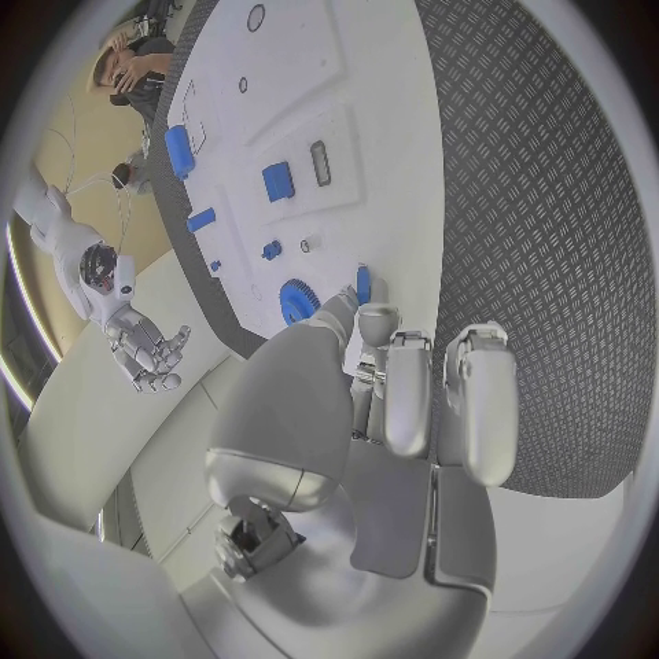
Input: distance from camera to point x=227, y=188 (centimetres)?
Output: 17.5
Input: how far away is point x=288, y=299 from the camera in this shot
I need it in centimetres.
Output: 20.1
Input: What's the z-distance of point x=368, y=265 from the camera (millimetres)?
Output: 140
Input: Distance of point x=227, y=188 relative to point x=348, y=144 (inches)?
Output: 6.4
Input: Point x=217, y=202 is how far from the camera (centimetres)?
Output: 18.4
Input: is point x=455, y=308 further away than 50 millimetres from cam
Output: Yep
